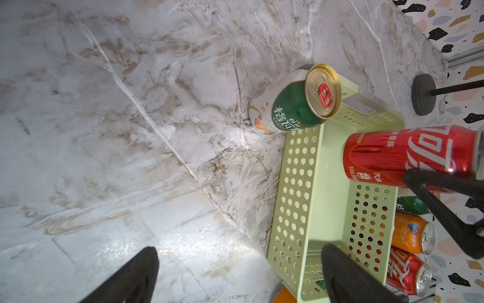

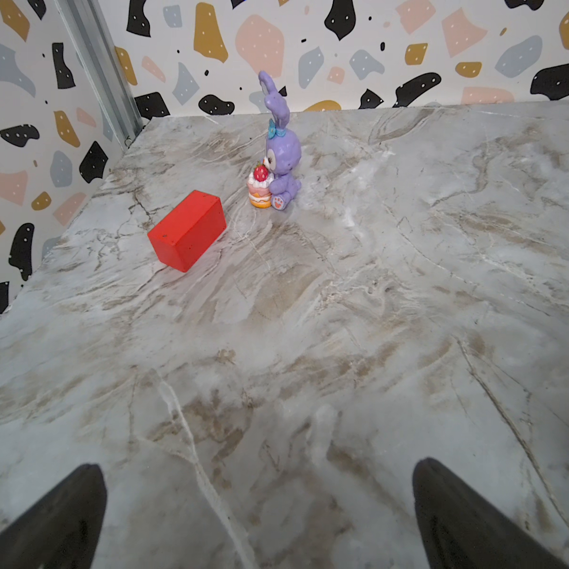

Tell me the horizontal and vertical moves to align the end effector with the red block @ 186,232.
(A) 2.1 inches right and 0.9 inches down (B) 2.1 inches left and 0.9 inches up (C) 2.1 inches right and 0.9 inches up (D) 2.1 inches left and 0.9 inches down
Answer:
(B) 2.1 inches left and 0.9 inches up
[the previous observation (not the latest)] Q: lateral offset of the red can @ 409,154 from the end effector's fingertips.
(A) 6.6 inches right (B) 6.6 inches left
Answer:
(A) 6.6 inches right
